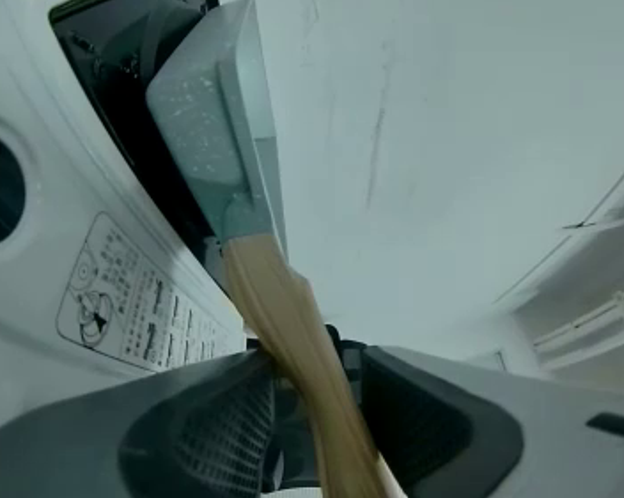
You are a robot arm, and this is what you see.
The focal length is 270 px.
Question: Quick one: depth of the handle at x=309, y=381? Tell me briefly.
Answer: 90 mm, roughly.

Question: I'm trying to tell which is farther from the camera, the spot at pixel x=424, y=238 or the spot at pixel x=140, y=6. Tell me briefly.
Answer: The spot at pixel x=424, y=238, I'd say.

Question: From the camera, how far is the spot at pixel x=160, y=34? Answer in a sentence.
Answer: It's 100 mm away.

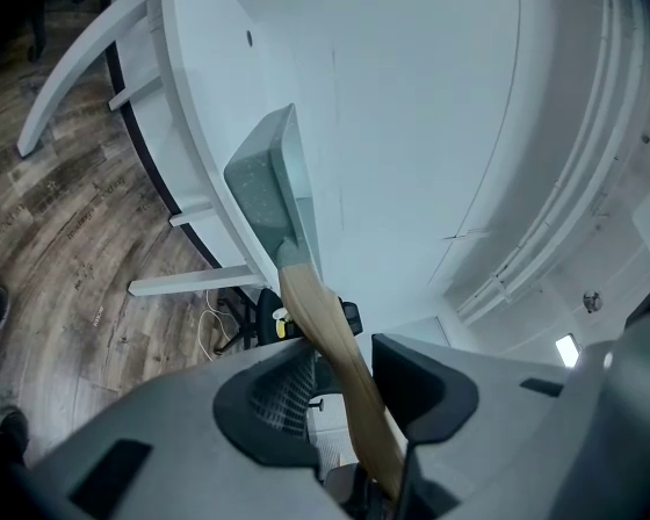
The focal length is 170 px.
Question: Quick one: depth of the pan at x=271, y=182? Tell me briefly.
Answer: 86 mm, roughly.

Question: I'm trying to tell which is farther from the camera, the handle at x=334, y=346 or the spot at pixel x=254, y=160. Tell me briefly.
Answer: The handle at x=334, y=346, I'd say.

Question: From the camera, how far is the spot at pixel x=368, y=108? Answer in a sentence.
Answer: It's 650 mm away.

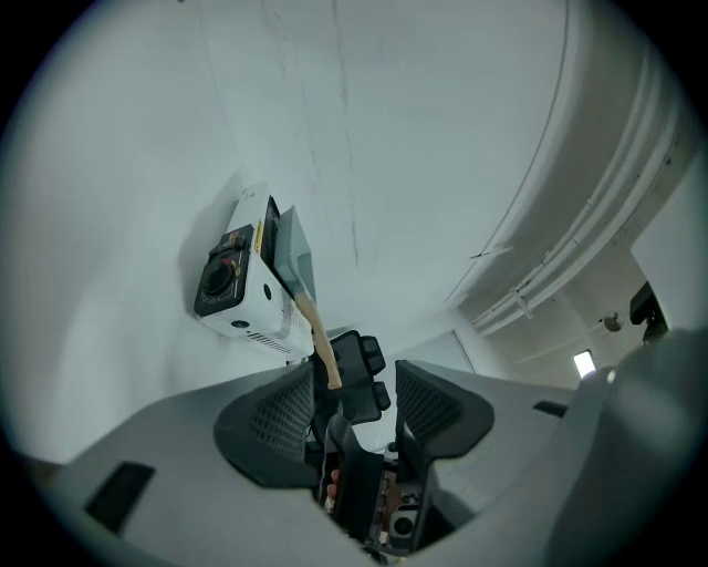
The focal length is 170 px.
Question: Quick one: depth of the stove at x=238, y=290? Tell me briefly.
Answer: 165 mm, roughly.

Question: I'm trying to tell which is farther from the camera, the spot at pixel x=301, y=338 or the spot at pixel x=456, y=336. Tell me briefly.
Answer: The spot at pixel x=456, y=336, I'd say.

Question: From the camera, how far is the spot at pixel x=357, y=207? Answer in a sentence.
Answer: It's 621 mm away.

